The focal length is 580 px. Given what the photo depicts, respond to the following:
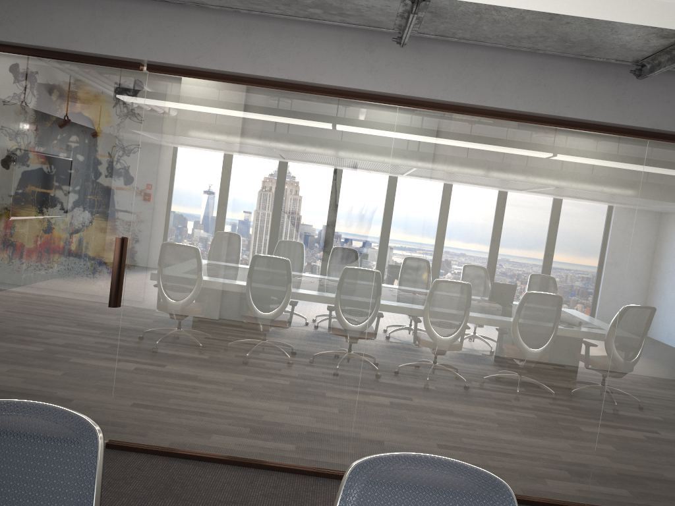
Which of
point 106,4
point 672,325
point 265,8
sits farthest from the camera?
point 672,325

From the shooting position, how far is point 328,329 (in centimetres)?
370

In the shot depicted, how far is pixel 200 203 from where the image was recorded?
3649mm

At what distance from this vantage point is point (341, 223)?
3649mm

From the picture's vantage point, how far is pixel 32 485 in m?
1.27

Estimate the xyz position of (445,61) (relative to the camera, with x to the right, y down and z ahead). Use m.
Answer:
(0.64, -1.13, 3.45)

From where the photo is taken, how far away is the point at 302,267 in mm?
3672

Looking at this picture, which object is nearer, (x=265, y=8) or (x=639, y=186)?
(x=265, y=8)

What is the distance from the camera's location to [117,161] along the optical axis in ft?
11.9

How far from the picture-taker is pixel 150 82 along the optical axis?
11.8 feet

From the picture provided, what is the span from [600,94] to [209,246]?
2.53 m

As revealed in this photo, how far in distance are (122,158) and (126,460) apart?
1876 mm

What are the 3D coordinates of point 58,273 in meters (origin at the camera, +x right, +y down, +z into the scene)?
(-1.76, 0.13, 3.69)

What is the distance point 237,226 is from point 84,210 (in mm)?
967

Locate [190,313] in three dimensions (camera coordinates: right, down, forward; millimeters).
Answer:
(-928, 386, 3700)

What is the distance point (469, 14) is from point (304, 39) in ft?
3.71

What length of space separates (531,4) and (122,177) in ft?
8.71

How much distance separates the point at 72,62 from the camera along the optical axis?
11.8ft

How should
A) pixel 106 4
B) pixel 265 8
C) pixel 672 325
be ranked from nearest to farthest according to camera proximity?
pixel 265 8 → pixel 106 4 → pixel 672 325

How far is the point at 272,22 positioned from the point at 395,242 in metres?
1.50

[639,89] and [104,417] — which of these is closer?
[639,89]

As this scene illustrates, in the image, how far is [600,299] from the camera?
12.0 feet
